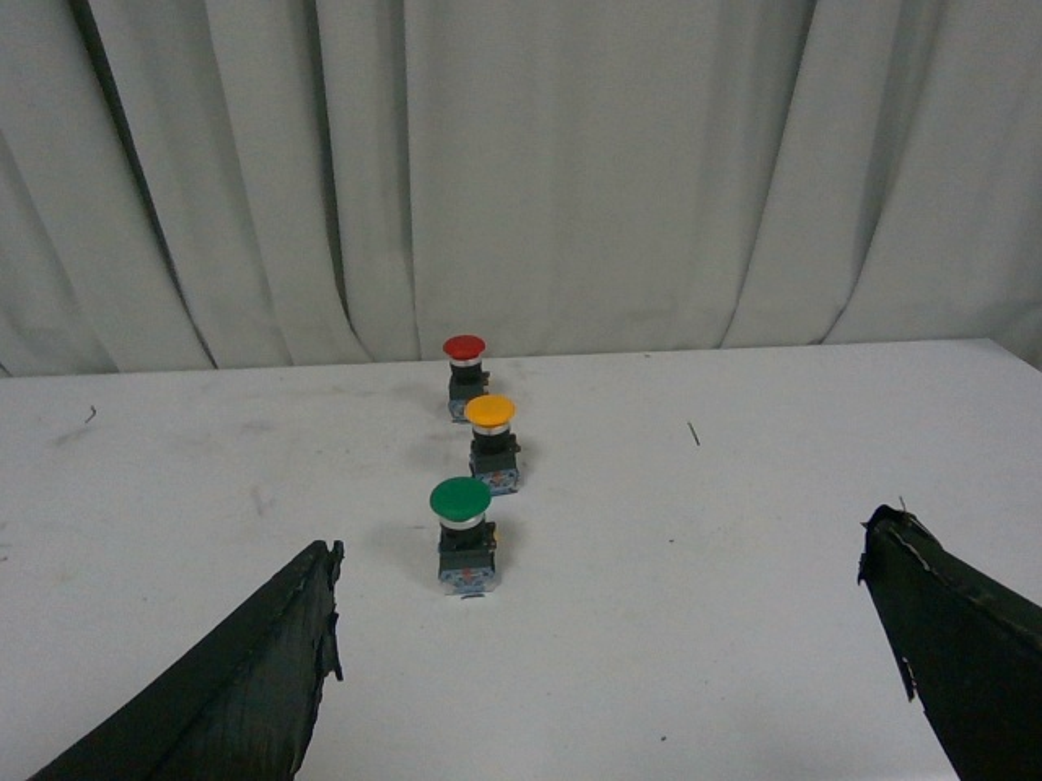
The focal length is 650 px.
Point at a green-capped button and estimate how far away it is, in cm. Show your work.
Location: (461, 500)
Endpoints: (430, 499), (490, 499)
Span in pixels = 490 - 430 = 60 px
Actual span ~ 3.7 cm
Distance = focal length * actual span / span in pixels = 650 * 3.7 / 60 = 40.1 cm
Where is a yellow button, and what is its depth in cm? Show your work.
Location: (490, 410)
Endpoints: (464, 410), (515, 410)
Span in pixels = 515 - 464 = 51 px
Actual span ~ 3.8 cm
Distance = focal length * actual span / span in pixels = 650 * 3.8 / 51 = 48.4 cm
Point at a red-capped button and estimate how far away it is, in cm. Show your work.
Location: (464, 349)
Endpoints: (443, 348), (484, 348)
Span in pixels = 484 - 443 = 41 px
Actual span ~ 3.7 cm
Distance = focal length * actual span / span in pixels = 650 * 3.7 / 41 = 58.7 cm
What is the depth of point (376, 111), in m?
0.552
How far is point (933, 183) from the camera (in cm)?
59.8
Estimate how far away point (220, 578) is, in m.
0.452
